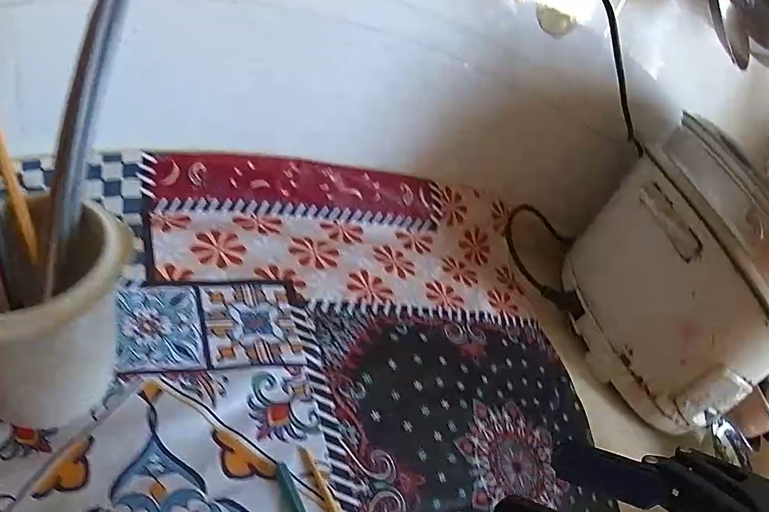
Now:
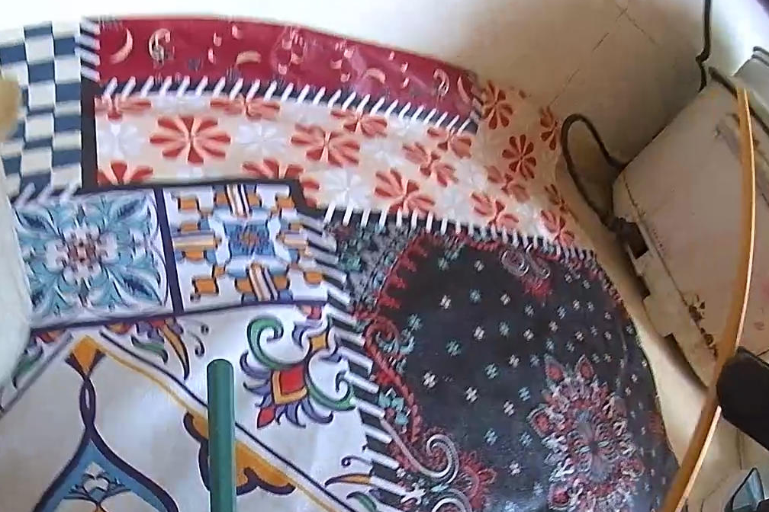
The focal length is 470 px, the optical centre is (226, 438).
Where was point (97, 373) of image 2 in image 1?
[158, 402]
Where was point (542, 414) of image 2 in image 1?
[468, 441]
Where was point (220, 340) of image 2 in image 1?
[235, 386]
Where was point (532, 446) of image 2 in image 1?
[457, 462]
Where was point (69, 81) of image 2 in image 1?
[133, 197]
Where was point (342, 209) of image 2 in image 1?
[321, 300]
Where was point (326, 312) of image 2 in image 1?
[305, 371]
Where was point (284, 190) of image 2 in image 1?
[281, 288]
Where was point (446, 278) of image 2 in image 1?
[395, 347]
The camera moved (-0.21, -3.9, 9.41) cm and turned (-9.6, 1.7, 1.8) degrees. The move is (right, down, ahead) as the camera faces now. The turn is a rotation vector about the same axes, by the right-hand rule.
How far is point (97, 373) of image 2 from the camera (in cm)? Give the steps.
Match in image 1: (158, 402)
Lens distortion: small
With the camera's turn undone = (158, 402) rotated by (9.6, -1.7, -1.8) degrees = (139, 323)
Shift in y = 323 - 373 = -50 px
Pixels from centre = 323 - 438 = -115 px
Depth = (focal length * move down - pixels from centre * move ahead) / shift = (470 * (-3.9) - (-115) * 9.41) / (-50) = (-1833 - (-1082.15)) / (-50) = -750.85 / (-50) = 15.0 cm
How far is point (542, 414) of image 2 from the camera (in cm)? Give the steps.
Match in image 1: (468, 441)
Lens distortion: too large to triangulate
Depth: about 19.2 cm
